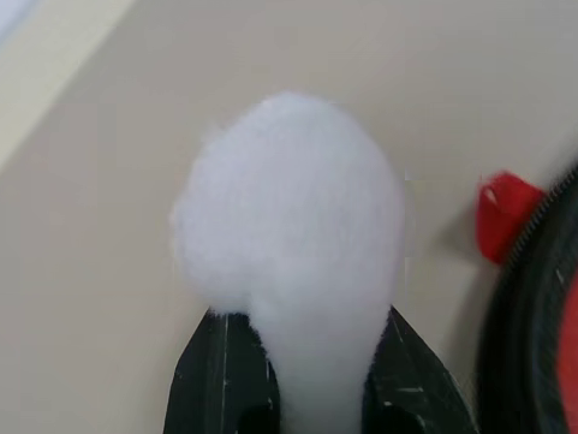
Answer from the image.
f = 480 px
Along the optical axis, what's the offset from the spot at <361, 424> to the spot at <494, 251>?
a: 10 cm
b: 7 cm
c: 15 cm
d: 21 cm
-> b: 7 cm
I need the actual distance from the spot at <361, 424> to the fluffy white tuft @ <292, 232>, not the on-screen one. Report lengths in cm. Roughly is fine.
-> 3 cm
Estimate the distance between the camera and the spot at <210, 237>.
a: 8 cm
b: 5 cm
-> a: 8 cm
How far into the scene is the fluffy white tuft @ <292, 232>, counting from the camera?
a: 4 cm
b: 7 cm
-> b: 7 cm
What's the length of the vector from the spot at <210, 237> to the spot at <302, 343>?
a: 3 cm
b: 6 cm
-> a: 3 cm
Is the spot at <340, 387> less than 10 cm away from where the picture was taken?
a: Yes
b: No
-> a: Yes
